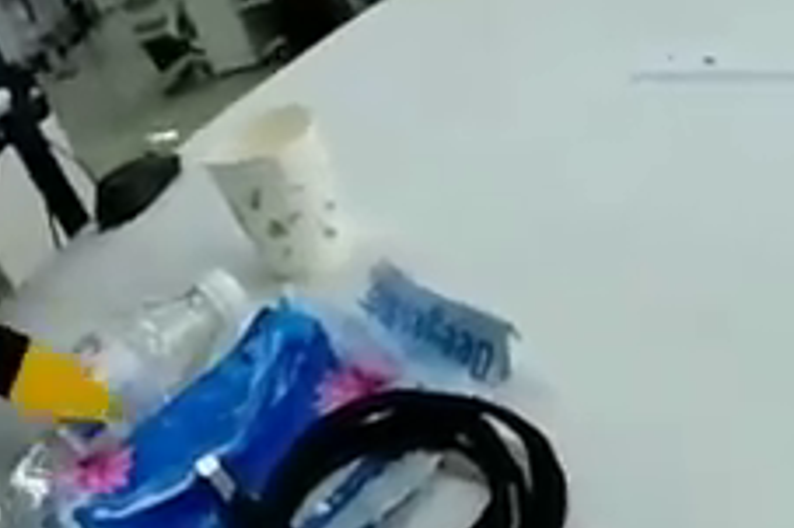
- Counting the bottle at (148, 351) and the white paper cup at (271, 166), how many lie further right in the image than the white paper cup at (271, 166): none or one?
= none
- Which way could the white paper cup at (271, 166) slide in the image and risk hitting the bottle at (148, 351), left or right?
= left
